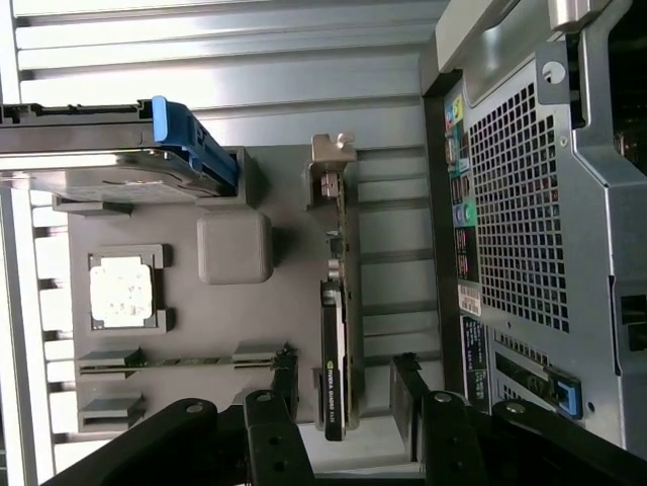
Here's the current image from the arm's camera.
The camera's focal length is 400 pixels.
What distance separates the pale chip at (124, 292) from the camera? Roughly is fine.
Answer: Looks like 0.28 m.
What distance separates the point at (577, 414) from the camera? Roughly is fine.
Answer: Looks like 0.16 m.
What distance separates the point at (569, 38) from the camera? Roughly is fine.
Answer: Looks like 0.15 m.
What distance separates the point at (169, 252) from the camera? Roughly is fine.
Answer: Looks like 0.30 m.
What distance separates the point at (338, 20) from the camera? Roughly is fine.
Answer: Looks like 0.30 m.
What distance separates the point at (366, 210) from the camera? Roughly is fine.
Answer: Looks like 0.31 m.
